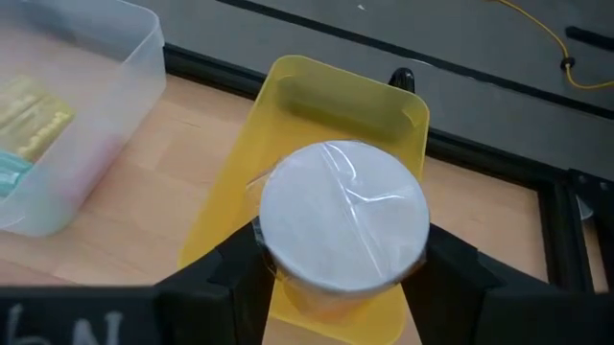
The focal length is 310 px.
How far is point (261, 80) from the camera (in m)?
0.294
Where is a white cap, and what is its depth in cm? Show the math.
Position in the image: (343, 210)
Edges: (260, 216), (428, 216)
Apparent size = 428 − 260 = 168 px
Real size ≈ 4.3 cm
Depth = focal length × real size / apparent size = 310 × 4.3 / 168 = 7.9 cm
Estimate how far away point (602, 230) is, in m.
0.287
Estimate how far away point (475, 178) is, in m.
0.302
